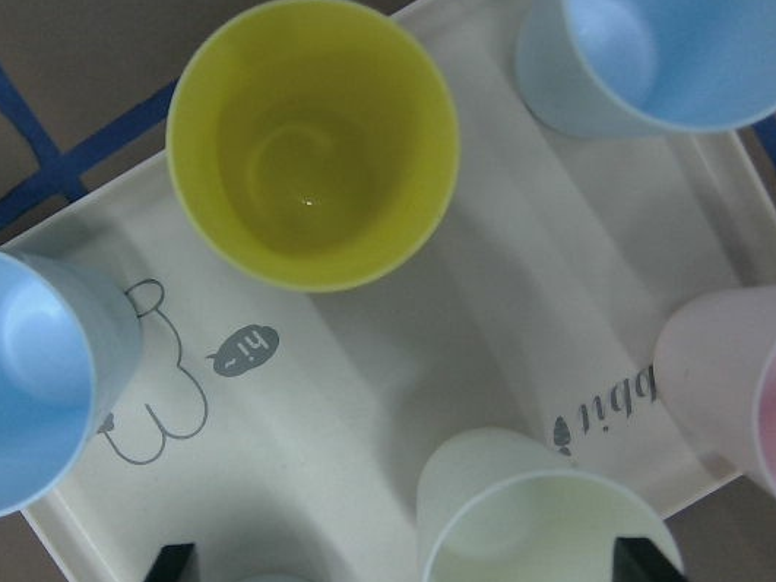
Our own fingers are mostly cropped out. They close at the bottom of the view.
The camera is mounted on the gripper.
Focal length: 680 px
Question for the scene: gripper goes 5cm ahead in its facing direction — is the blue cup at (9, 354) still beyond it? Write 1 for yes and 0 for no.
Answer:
1
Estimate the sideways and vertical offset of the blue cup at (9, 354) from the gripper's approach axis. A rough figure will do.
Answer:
Left: 14cm, up: 3cm.
